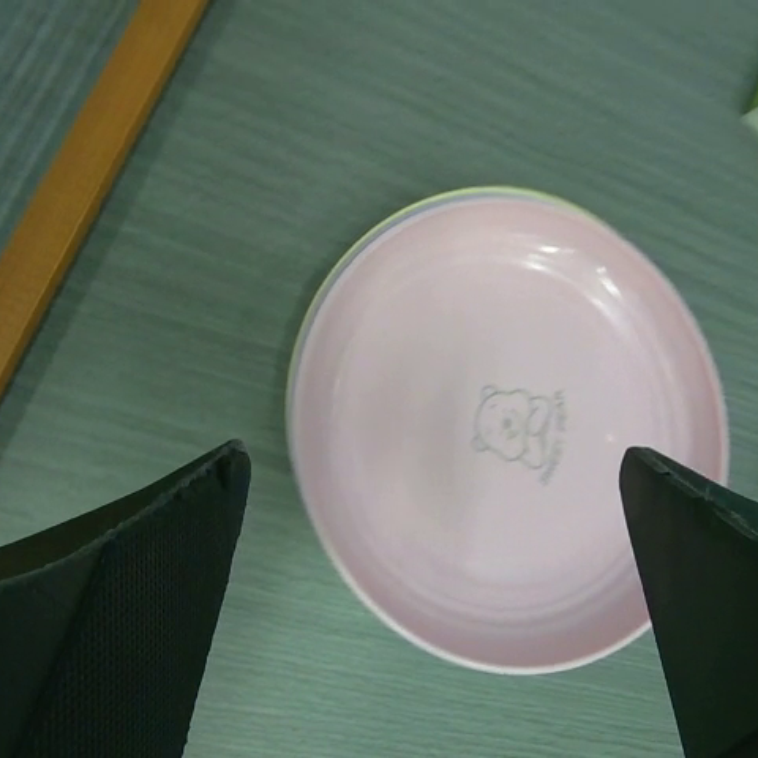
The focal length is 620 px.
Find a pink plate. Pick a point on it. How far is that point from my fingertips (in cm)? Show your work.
Where the fingertips would meet: pixel (440, 458), depth ~ 14.9 cm
Pink plate: pixel (493, 343), depth ~ 28.2 cm
Ahead = object depth - fingertip depth = 28.2 - 14.9 = 13.3 cm
Right of the fingertips ~ 2.1 cm
Down from the fingertips ~ -3.6 cm
Total distance = sqrt(ahead**2 + right**2 + down**2) = sqrt(13.3**2 + 2.1**2 + (-3.6)**2) = 13.9 cm
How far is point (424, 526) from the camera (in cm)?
26.0
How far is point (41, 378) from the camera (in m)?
0.255
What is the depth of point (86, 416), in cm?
25.9
